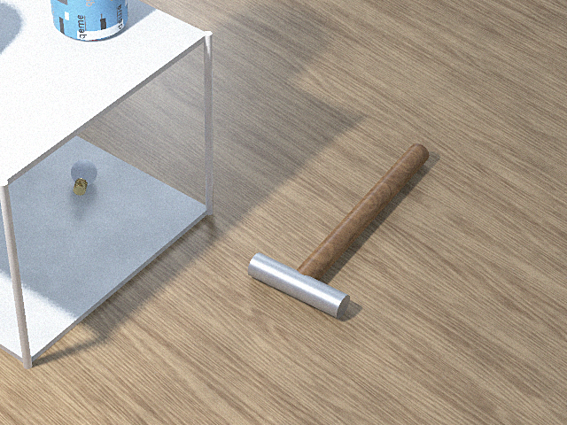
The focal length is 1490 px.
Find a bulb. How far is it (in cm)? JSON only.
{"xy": [82, 175], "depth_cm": 164.4}
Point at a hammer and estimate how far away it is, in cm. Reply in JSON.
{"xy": [337, 242], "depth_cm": 158.6}
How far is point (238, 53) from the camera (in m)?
1.868
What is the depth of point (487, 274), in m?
1.590
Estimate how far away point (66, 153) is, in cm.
170.7
